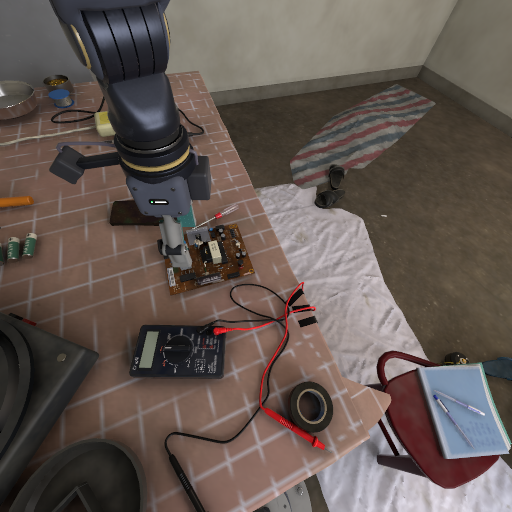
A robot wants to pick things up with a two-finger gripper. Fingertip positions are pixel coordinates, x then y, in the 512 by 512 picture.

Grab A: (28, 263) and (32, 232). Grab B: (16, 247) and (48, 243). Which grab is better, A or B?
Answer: A

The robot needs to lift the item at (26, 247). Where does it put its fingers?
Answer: [[26, 264], [40, 230]]

